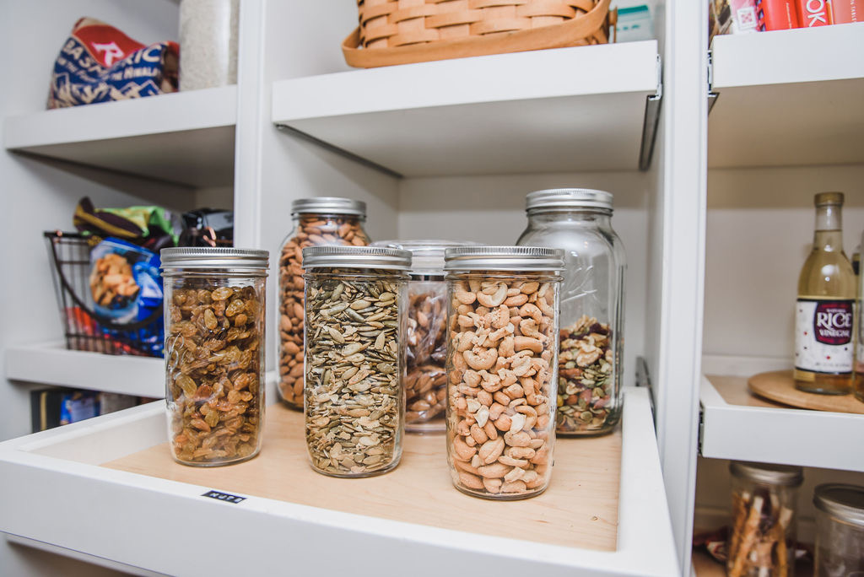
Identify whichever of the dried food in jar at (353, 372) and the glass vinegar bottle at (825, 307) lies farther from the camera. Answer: the glass vinegar bottle
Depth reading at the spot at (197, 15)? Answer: 81.6 centimetres
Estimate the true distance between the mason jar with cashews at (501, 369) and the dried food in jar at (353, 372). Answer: 11.3 centimetres
